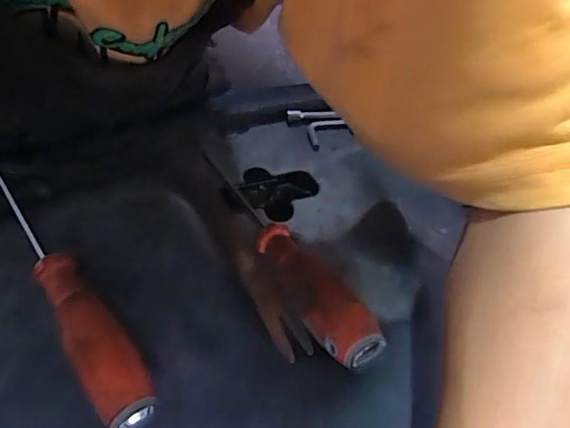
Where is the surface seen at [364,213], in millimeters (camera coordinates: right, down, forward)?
(58, -1, 396)

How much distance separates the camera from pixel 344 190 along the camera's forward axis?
16.38 inches

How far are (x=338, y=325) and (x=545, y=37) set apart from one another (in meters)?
0.166

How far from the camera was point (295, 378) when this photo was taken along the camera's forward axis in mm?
293

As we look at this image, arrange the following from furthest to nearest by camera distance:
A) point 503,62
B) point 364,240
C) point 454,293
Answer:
point 364,240 → point 454,293 → point 503,62

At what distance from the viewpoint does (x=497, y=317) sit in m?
0.222

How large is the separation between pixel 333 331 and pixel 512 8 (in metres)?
0.174

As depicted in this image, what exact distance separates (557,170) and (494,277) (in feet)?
0.166

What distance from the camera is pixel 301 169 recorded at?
442mm

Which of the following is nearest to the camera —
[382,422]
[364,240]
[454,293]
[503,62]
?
[503,62]

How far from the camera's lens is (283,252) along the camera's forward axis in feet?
1.113

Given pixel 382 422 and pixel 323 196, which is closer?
pixel 382 422

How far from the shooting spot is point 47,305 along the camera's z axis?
11.38 inches

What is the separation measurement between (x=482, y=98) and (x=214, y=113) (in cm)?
31.6

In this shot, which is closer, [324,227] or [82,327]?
[82,327]

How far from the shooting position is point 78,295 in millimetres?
277

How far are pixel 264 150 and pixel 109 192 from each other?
14.1cm

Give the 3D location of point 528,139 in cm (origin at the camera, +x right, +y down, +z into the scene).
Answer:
(9.4, -2.9, 21.2)

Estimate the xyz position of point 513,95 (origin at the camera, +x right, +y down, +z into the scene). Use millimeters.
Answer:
(86, -45, 207)

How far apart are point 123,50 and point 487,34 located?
0.153m

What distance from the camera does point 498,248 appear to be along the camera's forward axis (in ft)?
0.769

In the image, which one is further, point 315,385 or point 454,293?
point 315,385

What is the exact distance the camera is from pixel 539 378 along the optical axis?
0.683ft
